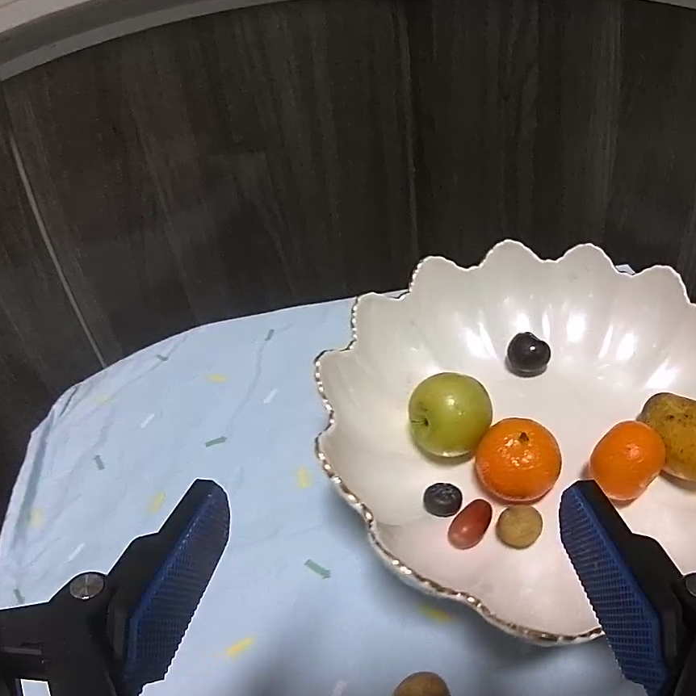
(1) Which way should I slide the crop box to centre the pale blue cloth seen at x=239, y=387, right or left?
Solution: Left
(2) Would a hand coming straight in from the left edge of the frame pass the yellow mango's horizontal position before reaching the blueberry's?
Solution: No
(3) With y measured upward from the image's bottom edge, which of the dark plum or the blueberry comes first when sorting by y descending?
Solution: The dark plum
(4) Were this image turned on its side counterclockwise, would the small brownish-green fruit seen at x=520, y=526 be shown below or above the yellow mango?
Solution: Below
